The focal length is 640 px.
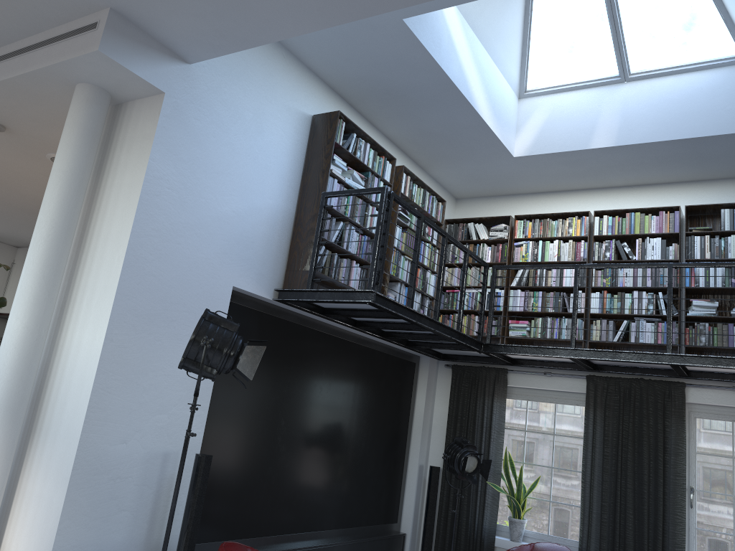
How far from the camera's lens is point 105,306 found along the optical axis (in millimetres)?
3957

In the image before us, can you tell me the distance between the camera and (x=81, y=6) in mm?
4006

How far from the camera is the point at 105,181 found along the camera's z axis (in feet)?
14.3

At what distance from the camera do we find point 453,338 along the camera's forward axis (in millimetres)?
5869

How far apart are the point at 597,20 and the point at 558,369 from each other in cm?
362

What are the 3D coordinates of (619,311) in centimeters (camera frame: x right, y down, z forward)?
(259, 63, 656)

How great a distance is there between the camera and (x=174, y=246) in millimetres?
4339

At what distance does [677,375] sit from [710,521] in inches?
53.4

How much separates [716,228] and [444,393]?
345 centimetres

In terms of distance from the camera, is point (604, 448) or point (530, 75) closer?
point (604, 448)

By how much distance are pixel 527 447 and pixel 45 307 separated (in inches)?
204

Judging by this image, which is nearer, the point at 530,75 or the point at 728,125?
the point at 728,125

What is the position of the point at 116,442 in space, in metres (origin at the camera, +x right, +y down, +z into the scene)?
(-1.55, 1.19, 3.92)

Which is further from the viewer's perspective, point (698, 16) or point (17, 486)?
point (698, 16)

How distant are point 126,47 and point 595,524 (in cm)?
589

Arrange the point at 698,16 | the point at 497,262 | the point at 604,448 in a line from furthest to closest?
the point at 497,262, the point at 604,448, the point at 698,16

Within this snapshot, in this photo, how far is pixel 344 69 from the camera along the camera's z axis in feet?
18.4

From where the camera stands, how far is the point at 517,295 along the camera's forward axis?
717 centimetres

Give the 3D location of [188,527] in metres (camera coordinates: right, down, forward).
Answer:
(-1.16, 1.80, 4.12)

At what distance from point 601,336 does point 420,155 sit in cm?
272

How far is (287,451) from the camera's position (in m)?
5.47

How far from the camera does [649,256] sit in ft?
21.5

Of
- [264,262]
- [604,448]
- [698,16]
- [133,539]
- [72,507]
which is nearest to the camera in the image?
[72,507]
